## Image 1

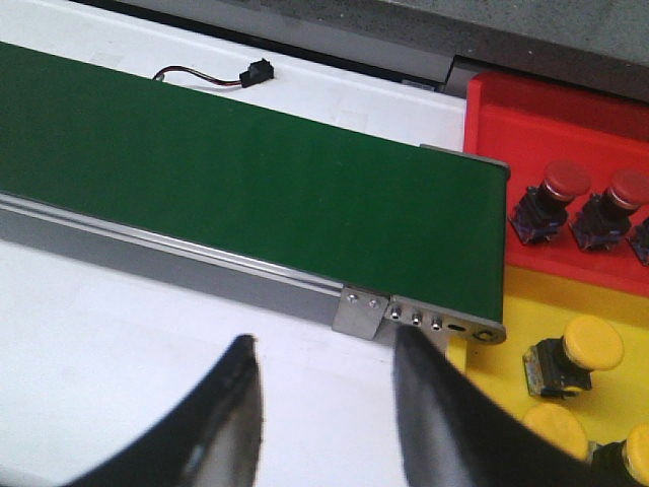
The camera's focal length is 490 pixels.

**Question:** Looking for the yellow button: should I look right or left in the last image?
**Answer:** Right.

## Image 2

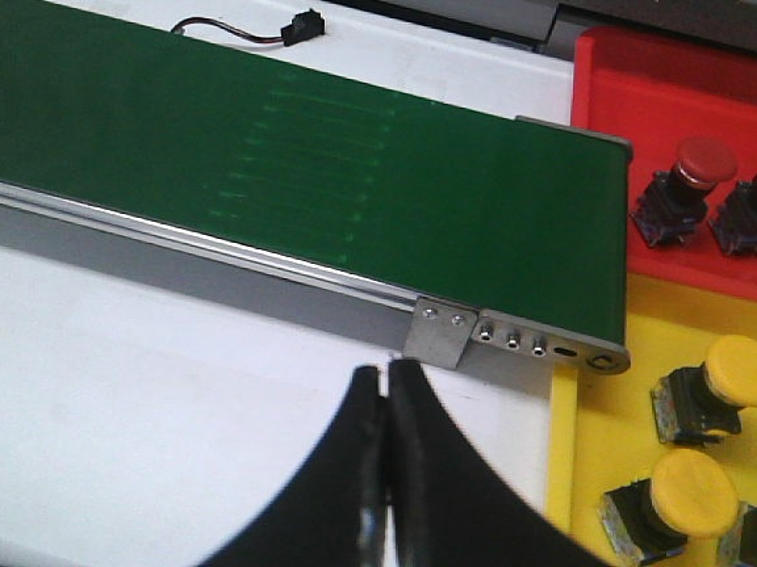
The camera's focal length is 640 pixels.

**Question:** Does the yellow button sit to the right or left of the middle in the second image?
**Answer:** Right.

